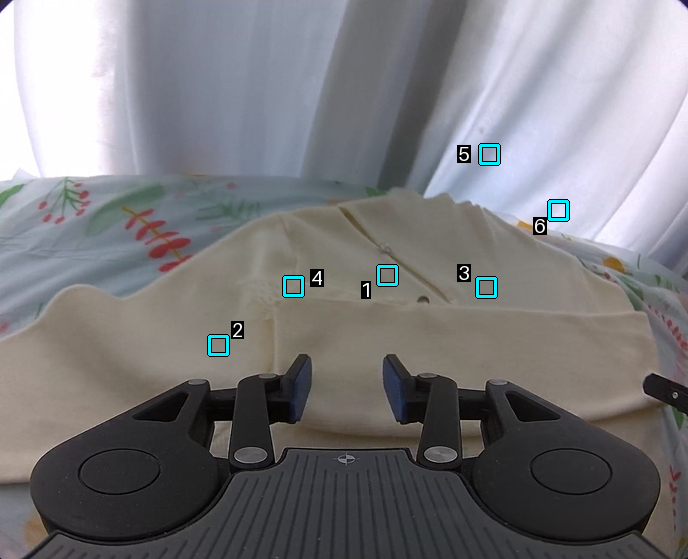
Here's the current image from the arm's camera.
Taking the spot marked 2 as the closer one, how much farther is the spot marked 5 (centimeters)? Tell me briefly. Approximately 15.1 centimeters.
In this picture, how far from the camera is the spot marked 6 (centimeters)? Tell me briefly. Depth: 39.4 centimeters.
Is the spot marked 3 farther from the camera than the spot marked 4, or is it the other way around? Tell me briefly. That would be the spot marked 3.
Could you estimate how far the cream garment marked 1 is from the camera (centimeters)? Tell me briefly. It's roughly 23.4 centimeters from the lens.
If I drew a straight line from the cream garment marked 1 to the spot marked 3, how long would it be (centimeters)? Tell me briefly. They're about 8.8 centimeters apart.
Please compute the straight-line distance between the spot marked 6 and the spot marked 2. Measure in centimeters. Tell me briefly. 47.1 centimeters
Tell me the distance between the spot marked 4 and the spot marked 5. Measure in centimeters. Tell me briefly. They're about 27.7 centimeters apart.
